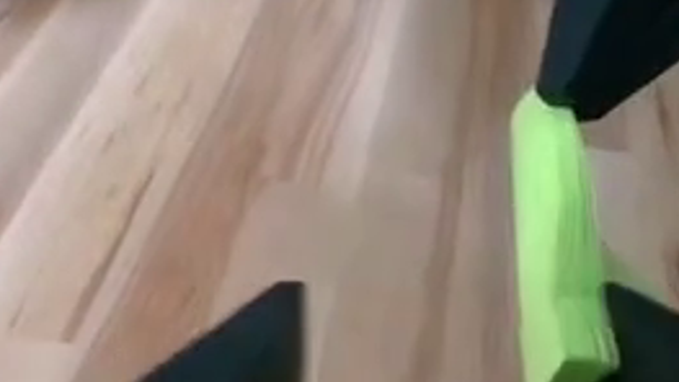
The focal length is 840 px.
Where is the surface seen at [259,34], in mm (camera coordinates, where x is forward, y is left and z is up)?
(450, 42, 84)

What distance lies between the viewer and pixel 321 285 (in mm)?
336

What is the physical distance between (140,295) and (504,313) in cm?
14.3

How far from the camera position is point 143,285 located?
1.090 feet

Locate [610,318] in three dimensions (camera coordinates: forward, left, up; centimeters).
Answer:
(9.8, -3.2, -1.5)

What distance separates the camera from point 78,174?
14.62 inches

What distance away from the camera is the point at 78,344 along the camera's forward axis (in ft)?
1.025

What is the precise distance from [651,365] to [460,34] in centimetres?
39.2

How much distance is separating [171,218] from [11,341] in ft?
0.262

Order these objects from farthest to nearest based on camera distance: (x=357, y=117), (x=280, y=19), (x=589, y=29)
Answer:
(x=280, y=19) → (x=357, y=117) → (x=589, y=29)

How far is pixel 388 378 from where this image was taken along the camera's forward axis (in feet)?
1.014

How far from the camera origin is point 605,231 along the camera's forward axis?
363mm

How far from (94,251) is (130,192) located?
34mm

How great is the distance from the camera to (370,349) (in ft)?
1.039

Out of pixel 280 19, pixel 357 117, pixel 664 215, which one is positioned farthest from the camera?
pixel 280 19

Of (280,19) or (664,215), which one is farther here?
(280,19)

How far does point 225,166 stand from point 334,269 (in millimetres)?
75

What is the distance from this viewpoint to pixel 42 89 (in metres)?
0.410

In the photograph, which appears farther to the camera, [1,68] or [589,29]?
[1,68]

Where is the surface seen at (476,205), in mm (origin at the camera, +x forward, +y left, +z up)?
(370, -61, -6)

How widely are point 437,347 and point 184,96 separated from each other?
0.589ft

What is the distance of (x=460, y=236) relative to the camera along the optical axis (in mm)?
358

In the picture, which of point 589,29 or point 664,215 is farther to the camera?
point 664,215
